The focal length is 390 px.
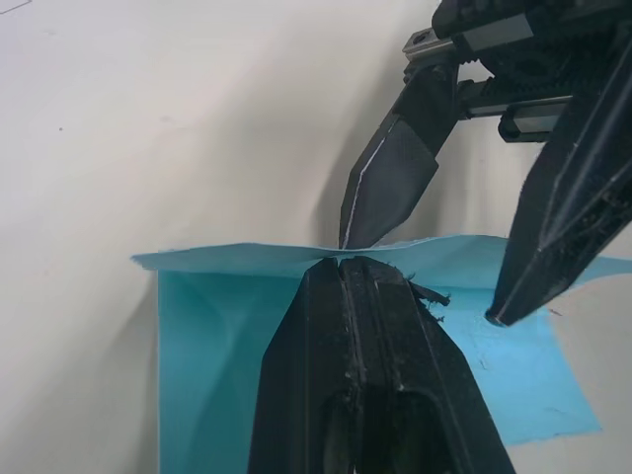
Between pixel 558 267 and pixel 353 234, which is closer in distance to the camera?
pixel 558 267

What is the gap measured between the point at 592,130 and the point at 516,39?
0.152 feet

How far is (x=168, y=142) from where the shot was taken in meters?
0.152

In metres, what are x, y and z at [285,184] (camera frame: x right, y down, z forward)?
(-0.012, -0.020, 0.154)

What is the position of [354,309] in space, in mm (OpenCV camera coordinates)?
(6, 13, 67)

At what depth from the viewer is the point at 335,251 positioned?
0.089 m

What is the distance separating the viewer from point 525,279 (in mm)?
77

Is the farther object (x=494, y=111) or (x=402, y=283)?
(x=494, y=111)

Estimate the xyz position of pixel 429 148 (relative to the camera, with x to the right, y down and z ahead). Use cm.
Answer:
(3.9, -3.0, 13.5)

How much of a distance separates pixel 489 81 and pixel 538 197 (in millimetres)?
74

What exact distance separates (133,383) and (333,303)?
0.065m

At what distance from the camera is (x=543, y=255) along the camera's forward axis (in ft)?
0.250

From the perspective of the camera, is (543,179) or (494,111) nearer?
(543,179)

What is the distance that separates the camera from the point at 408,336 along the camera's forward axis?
6.3cm

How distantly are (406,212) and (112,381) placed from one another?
0.325 ft

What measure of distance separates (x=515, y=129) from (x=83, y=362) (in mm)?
150

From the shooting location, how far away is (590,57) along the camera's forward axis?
93 mm

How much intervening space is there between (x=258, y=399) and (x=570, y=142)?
75 mm

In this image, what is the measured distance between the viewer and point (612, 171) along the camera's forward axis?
73mm

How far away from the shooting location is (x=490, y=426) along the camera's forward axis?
5.6 centimetres

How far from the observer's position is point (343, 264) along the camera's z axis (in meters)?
0.080
